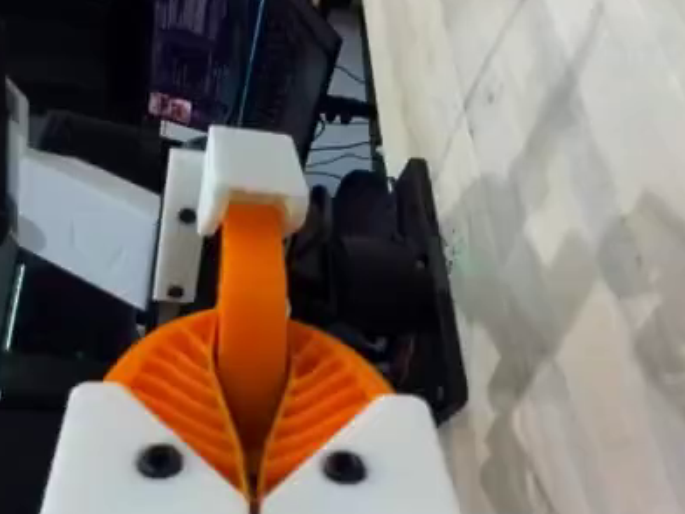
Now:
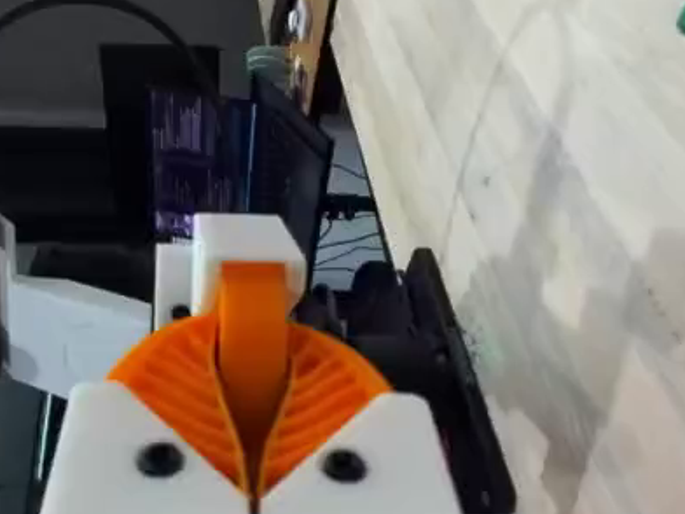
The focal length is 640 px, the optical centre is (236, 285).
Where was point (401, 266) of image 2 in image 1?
[393, 174]
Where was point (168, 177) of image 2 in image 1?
[167, 57]
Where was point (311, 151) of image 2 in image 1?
[318, 47]
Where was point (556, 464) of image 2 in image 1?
[509, 368]
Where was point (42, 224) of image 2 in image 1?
[26, 93]
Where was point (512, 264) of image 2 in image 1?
[502, 183]
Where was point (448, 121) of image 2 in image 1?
[463, 33]
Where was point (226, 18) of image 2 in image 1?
out of view
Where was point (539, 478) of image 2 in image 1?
[485, 385]
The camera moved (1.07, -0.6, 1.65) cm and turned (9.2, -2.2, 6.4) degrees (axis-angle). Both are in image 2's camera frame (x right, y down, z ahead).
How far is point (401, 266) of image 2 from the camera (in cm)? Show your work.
Match in image 1: (393, 174)
Lens distortion: small
With the camera's turn undone = (393, 174) rotated by (-9.2, 2.2, -6.4) degrees = (409, 259)
Shift in x = 409 - 401 = 8 px, too small to triangulate
Depth by eye ≈ 53.7 cm
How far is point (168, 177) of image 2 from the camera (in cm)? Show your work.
Match in image 1: (167, 57)
Lens distortion: small
With the camera's turn undone = (167, 57) rotated by (-9.2, 2.2, -6.4) degrees = (176, 175)
Shift in x = 176 - 168 = 8 px, too small to triangulate
Depth by eye ≈ 121.0 cm
